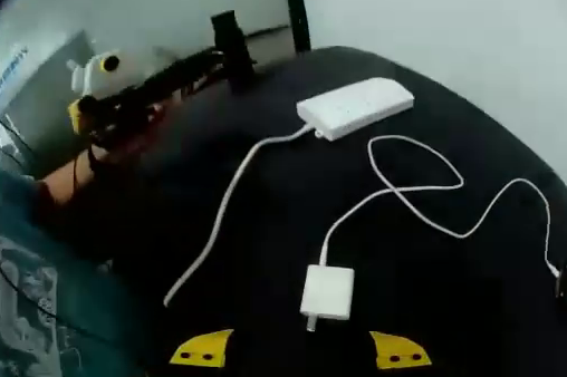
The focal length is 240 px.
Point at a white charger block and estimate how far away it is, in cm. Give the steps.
Location: (329, 284)
Edge pixels: (303, 289), (352, 294)
Apparent span = sqrt((352 - 303)**2 + (294 - 289)**2) = 49 px
True span ~ 4.5 cm
Distance from the camera = focal length * true span / apparent span = 240 * 4.5 / 49 = 22.0 cm
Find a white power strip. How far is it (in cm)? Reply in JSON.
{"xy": [356, 106], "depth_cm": 35.5}
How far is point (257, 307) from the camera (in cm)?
23.2
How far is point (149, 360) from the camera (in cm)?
20.1
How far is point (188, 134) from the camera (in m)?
0.425
